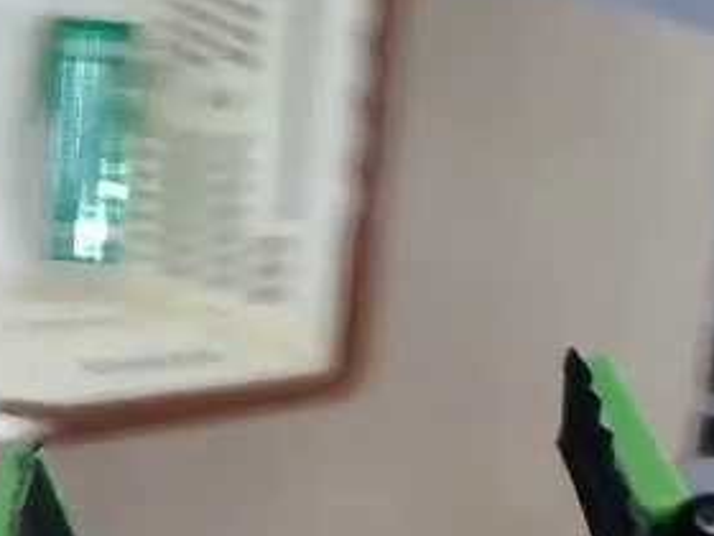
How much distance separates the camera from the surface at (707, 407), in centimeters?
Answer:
~259.6 centimeters
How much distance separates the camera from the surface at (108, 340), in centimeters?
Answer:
~41.7 centimeters
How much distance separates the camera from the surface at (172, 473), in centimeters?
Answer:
~58.2 centimeters
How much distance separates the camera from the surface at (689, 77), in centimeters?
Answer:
~97.4 centimeters
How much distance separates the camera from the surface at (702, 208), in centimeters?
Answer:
~103.5 centimeters
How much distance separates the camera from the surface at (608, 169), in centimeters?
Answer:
~87.4 centimeters
